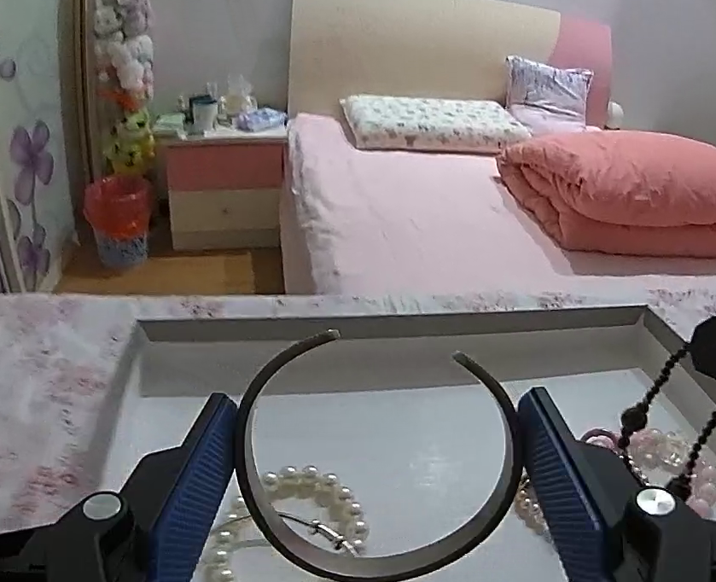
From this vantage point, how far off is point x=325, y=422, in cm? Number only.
26.8
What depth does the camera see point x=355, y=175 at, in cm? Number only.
152.5
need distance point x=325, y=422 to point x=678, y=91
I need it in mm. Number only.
2940
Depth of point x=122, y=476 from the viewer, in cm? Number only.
21.8
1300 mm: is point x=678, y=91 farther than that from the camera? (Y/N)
Y.
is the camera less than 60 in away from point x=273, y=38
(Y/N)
N.
